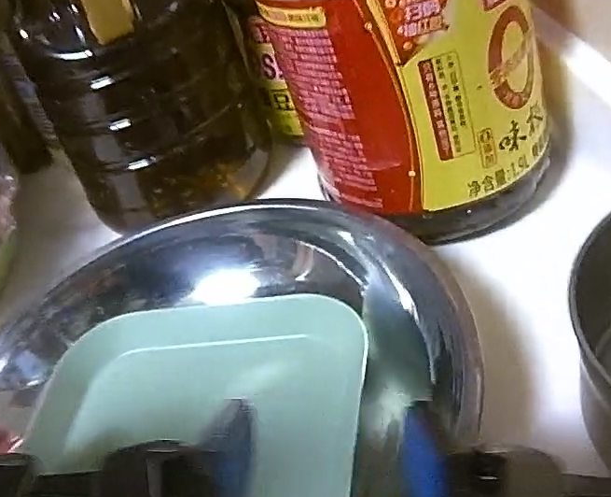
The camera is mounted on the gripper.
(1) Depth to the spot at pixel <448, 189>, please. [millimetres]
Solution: Approximately 280 mm.
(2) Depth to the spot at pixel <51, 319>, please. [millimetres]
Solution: Approximately 299 mm.
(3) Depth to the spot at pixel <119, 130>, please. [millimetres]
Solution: Approximately 343 mm.
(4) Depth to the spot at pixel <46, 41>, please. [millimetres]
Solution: Approximately 317 mm.
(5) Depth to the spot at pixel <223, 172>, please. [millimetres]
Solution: Approximately 365 mm.
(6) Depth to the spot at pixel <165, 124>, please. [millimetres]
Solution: Approximately 345 mm.
